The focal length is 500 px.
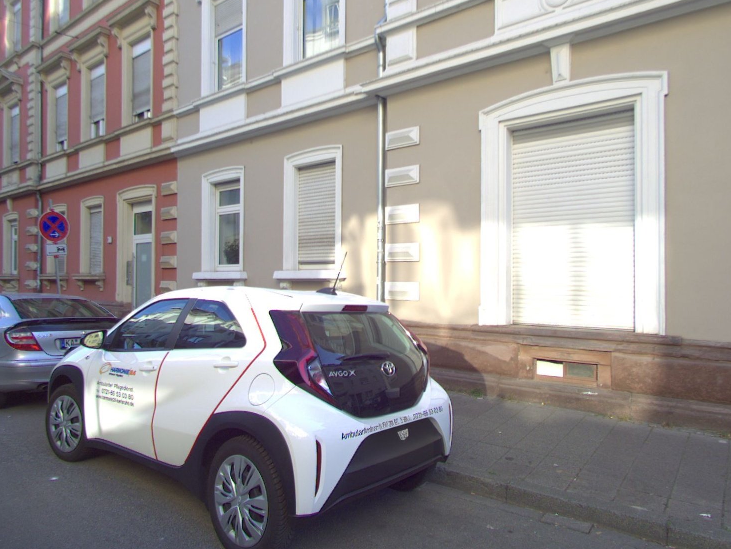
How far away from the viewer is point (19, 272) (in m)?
15.5

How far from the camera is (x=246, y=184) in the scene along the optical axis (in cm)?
932

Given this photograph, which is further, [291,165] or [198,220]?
[198,220]

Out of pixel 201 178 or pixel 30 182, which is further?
pixel 30 182

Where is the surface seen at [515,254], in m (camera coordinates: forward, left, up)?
(6.43, -1.88, 0.25)

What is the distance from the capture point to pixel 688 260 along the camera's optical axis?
204 inches

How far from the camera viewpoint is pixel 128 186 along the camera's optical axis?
11869 mm

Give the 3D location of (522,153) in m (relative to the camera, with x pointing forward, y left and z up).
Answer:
(6.45, -1.98, 1.50)

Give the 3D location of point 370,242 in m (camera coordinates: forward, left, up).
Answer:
(7.71, -0.06, 0.47)

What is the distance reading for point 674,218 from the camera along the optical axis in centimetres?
526

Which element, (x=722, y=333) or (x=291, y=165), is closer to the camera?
(x=722, y=333)

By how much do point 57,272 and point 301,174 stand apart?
10191mm

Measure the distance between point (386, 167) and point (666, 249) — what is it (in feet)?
12.3

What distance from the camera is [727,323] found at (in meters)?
5.02

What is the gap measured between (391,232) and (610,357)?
125 inches

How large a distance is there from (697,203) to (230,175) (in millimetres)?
7546

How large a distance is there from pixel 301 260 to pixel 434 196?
2.92 m

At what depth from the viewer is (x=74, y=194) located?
13620 mm

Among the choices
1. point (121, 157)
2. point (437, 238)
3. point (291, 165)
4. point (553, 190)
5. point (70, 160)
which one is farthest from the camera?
point (70, 160)

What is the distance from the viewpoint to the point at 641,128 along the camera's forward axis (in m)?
5.65

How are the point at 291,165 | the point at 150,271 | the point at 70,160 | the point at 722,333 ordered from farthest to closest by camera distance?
the point at 70,160, the point at 150,271, the point at 291,165, the point at 722,333

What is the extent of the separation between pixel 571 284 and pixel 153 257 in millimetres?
8899

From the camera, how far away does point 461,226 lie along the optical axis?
6.62 meters
